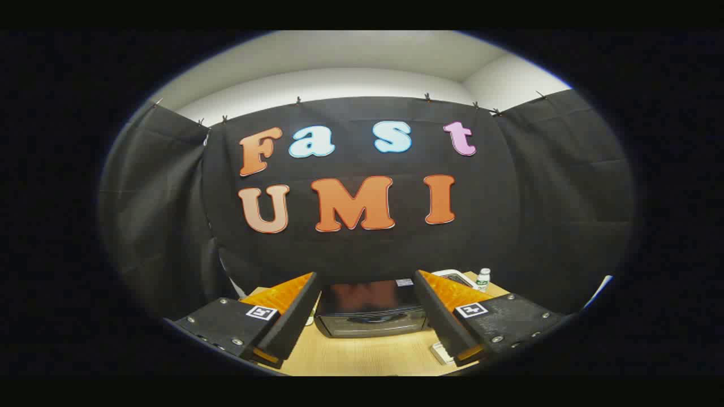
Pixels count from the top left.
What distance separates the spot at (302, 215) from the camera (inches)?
I'd estimate 31.3 inches.
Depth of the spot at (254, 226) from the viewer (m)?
Maybe 0.784 metres.
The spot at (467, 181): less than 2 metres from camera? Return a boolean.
True
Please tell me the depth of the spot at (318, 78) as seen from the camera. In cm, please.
Close to 105.8 centimetres.
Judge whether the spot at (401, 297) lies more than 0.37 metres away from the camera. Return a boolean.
True
